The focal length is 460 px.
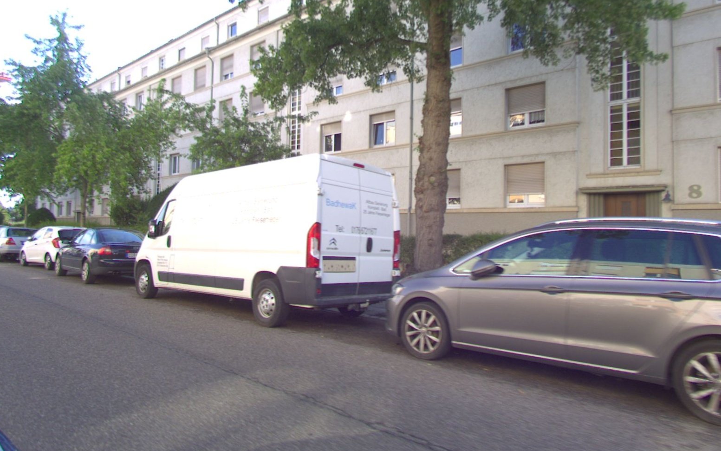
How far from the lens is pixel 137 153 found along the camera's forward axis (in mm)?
25535

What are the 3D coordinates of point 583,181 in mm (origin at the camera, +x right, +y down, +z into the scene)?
(7987, -1544, 16553)

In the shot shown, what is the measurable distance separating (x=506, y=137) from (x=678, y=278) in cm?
1543

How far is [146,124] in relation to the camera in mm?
26975

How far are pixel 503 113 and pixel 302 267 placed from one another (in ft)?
48.2

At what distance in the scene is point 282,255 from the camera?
21.6 ft

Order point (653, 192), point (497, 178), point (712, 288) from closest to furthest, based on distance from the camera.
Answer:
point (712, 288)
point (653, 192)
point (497, 178)

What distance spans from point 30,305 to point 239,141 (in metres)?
9.15

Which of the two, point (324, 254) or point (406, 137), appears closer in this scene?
point (324, 254)

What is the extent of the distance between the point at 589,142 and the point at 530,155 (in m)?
2.12

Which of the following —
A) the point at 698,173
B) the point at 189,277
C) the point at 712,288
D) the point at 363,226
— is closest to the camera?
the point at 712,288

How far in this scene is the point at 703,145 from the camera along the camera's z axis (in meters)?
14.2

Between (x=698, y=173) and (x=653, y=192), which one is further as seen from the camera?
(x=653, y=192)

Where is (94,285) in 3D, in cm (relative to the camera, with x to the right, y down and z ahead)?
(-660, 143, 1154)

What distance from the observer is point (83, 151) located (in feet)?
77.2

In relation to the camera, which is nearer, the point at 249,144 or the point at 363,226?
the point at 363,226

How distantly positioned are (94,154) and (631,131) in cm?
2417

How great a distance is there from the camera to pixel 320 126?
25.5 meters

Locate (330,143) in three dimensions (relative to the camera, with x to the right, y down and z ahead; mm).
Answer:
(-1789, -4776, 27582)

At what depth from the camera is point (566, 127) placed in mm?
16841

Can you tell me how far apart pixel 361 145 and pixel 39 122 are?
17.4 m

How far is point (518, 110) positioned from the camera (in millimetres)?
18229

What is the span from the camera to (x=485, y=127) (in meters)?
18.9
